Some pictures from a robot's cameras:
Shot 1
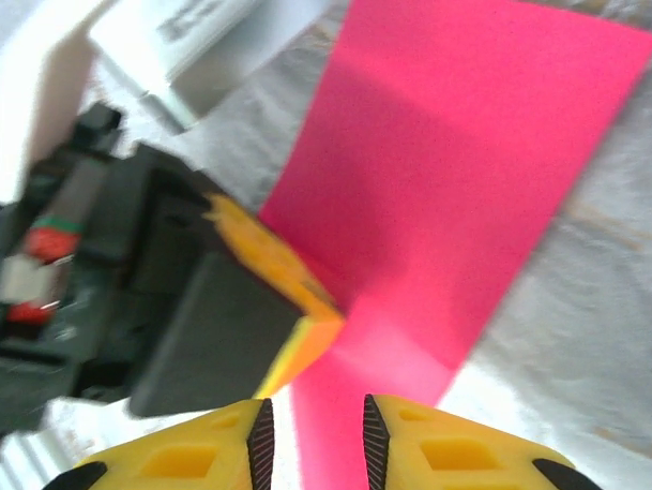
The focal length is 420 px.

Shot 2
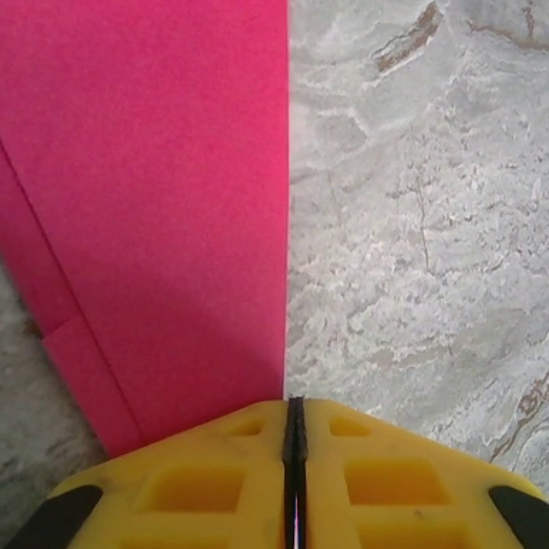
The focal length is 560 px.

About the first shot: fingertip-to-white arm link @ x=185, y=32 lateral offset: Left 2.5 centimetres.
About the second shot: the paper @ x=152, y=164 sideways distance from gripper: Left 1.9 centimetres.
